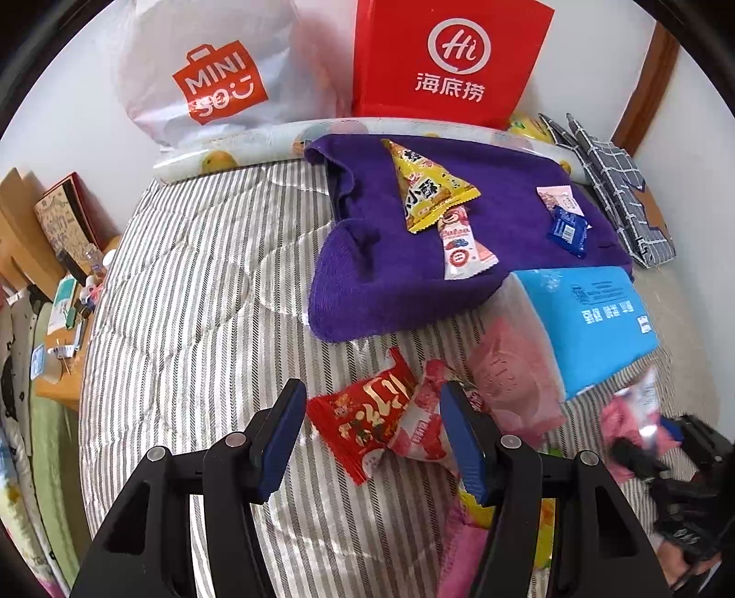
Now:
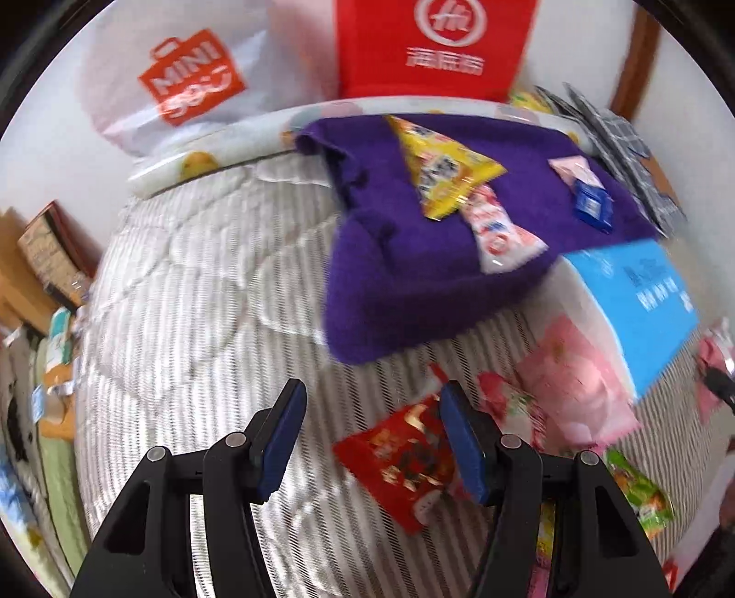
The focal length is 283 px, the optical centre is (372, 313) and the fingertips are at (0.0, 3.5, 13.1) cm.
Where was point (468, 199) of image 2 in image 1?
[444, 217]
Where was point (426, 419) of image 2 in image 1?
[379, 388]
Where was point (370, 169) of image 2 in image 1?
[365, 184]
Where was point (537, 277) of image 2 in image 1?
[490, 286]
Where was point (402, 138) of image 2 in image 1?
[395, 160]
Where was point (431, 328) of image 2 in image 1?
[398, 321]
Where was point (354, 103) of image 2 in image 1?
[360, 122]
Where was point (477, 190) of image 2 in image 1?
[453, 210]
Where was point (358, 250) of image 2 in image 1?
[343, 253]
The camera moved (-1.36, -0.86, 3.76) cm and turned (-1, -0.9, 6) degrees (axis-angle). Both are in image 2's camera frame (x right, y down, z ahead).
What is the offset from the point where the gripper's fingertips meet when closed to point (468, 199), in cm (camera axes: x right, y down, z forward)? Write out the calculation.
In image 1: (444, 217)
Lens distortion: too large to triangulate
Estimated depth ≈ 18.2 cm
Right of the camera ≈ 6.9 cm
Down from the camera ≈ -8.1 cm
Offset = (right, down, depth) - fingertips = (6.9, -8.1, 18.2) - (0.0, 3.5, 13.1) = (6.9, -11.6, 5.1) cm
Between the fingers? no
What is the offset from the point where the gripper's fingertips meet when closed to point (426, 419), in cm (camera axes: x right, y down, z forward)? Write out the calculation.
In image 1: (379, 388)
Lens distortion: too large to triangulate
Estimated depth ≈ 11.8 cm
Right of the camera ≈ 2.4 cm
Down from the camera ≈ 4.7 cm
Offset = (right, down, depth) - fingertips = (2.4, 4.7, 11.8) - (0.0, 3.5, 13.1) = (2.4, 1.2, -1.3) cm
Between the fingers? maybe
